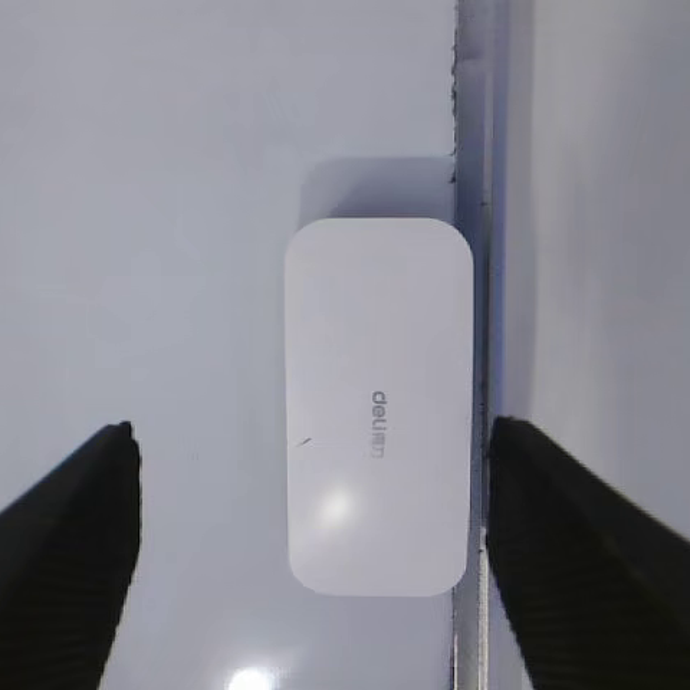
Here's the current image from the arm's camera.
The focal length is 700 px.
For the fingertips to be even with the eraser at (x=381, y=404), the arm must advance 97 mm.
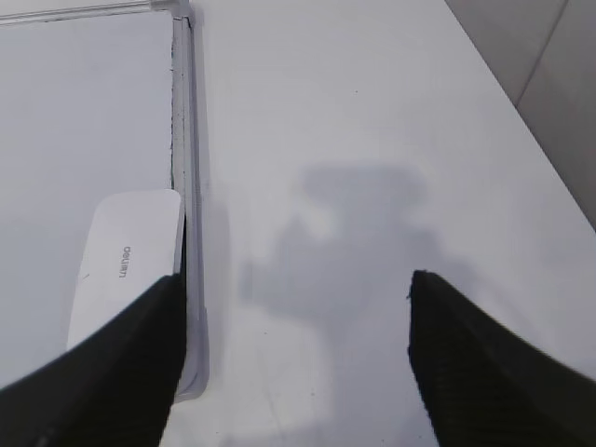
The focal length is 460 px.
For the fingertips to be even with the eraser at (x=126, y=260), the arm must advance 161 mm.
